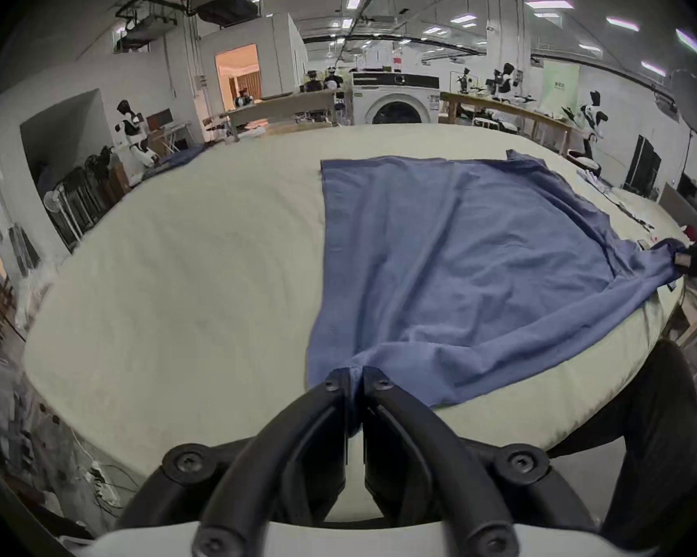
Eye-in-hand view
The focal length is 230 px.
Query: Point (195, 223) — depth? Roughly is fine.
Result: Estimated at 33cm.
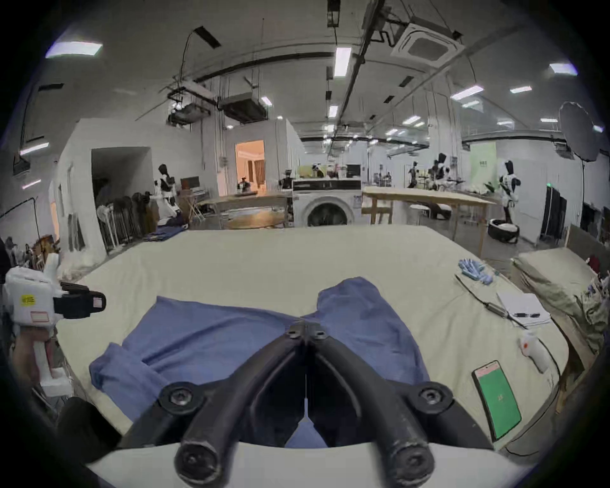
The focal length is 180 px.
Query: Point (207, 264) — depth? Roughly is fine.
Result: Estimated at 65cm.
